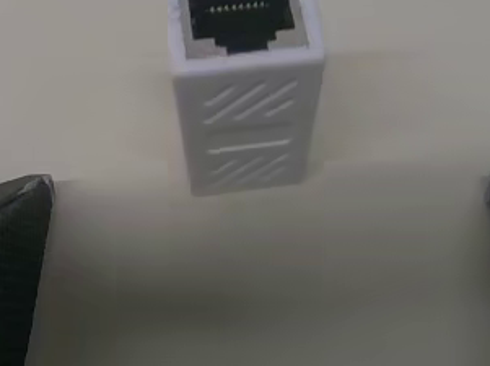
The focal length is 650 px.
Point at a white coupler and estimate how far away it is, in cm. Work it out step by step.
Location: (246, 75)
Opposite edges: (175, 89), (322, 71)
Size in pixels = √((322 − 175)² + (89 − 71)²) = 148 px
Real size ≈ 2.0 cm
Distance from the camera = focal length × real size / size in pixels = 650 × 2.0 / 148 = 8.8 cm
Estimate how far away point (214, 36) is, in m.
0.091
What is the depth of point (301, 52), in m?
0.085
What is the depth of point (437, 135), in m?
0.115
